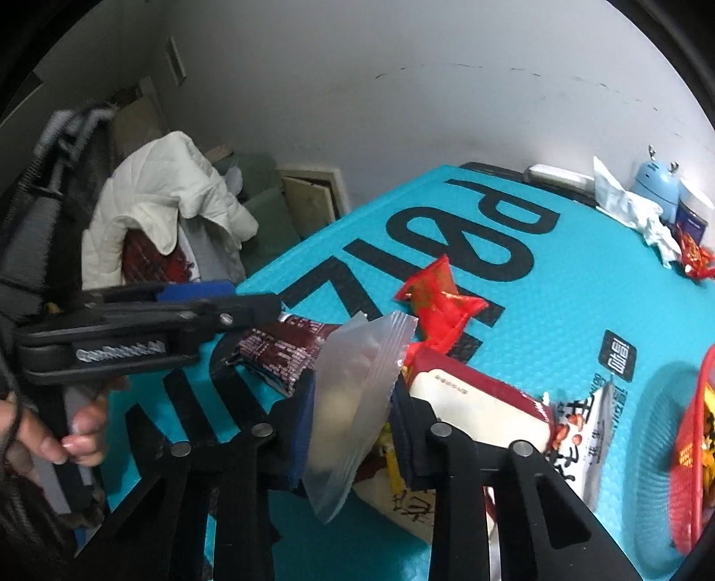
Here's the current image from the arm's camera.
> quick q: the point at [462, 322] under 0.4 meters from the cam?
yes
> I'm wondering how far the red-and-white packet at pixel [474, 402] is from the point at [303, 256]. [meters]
0.234
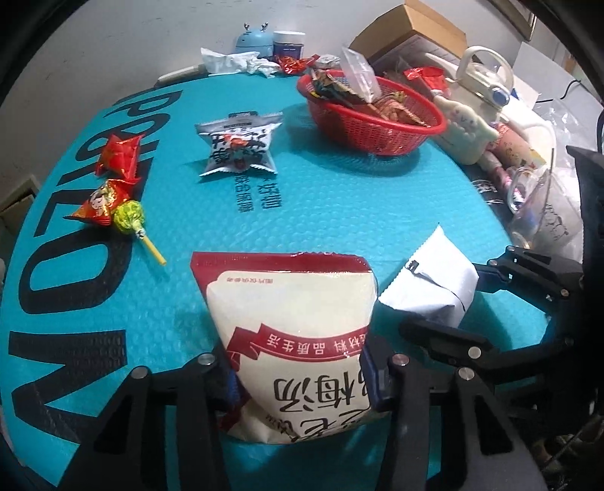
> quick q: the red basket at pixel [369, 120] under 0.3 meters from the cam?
yes
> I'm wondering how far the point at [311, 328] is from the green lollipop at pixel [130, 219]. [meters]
0.148
